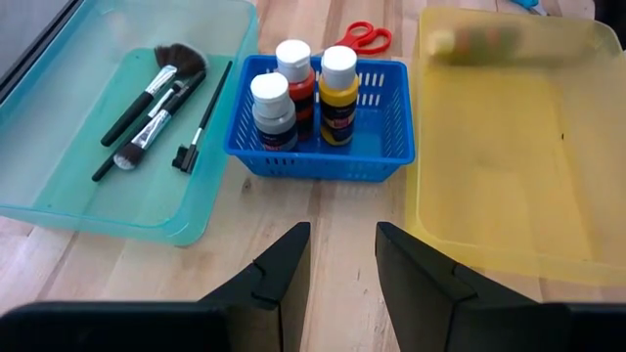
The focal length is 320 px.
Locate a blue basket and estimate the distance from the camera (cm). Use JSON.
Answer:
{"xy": [386, 147], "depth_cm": 30.9}

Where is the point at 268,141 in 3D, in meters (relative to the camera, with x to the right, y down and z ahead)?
(-0.038, -0.031, 0.257)

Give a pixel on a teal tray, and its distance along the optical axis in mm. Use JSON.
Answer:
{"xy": [59, 197], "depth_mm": 296}

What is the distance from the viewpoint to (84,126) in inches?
13.22

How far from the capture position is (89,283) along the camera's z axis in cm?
26.0

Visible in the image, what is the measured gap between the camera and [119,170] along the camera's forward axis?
12.21 inches

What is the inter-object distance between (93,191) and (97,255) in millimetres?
66

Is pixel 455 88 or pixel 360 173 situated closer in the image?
pixel 360 173

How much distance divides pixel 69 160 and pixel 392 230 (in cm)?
34.9

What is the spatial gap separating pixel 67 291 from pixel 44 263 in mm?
37

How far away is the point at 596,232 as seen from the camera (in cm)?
27.6

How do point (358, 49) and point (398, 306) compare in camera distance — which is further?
point (358, 49)

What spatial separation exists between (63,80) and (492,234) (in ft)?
1.432

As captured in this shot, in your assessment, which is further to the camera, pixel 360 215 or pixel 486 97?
pixel 486 97

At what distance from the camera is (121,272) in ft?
0.867

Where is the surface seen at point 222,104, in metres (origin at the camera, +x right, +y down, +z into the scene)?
(-0.081, -0.065, 0.275)

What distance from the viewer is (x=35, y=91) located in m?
0.288

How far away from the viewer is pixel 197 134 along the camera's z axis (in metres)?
0.323

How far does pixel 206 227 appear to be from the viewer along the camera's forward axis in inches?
11.11
